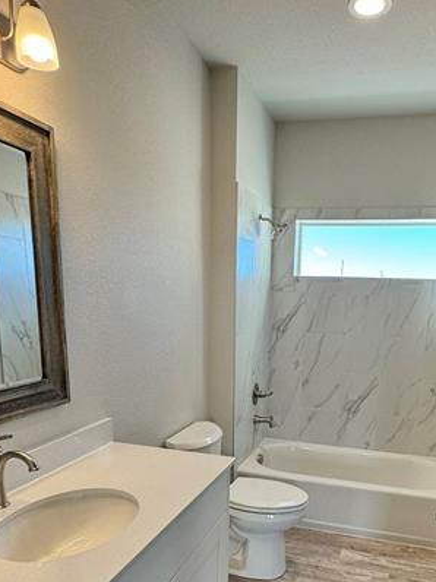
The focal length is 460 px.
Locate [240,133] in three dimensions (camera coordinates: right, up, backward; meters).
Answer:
(0.15, 0.81, -2.79)

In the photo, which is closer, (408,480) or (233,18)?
(233,18)

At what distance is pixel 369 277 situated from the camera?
3.27 m

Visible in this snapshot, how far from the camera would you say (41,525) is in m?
1.29

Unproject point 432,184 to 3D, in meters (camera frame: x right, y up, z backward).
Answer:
(1.42, 0.66, -3.09)

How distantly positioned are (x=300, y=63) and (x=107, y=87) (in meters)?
1.15

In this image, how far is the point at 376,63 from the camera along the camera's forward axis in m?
2.53

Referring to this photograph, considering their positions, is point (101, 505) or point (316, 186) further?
point (316, 186)

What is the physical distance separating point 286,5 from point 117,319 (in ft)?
4.71

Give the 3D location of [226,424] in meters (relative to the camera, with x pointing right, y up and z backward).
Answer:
(0.05, -0.83, -2.70)

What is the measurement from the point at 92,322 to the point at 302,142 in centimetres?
227

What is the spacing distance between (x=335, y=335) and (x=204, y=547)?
2.20 m

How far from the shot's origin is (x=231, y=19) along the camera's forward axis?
7.55 ft

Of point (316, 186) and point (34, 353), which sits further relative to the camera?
point (316, 186)

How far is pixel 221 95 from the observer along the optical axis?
276 centimetres

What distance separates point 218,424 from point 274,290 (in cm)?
122

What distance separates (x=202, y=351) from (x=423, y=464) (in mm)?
1777

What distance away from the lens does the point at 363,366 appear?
10.6 feet

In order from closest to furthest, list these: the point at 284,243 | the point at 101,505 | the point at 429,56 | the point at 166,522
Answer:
1. the point at 166,522
2. the point at 101,505
3. the point at 429,56
4. the point at 284,243

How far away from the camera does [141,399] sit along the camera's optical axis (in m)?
2.02

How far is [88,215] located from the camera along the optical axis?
1.77 metres

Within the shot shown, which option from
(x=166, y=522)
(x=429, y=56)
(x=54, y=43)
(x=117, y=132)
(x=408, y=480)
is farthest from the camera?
(x=408, y=480)

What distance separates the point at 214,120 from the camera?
9.10ft
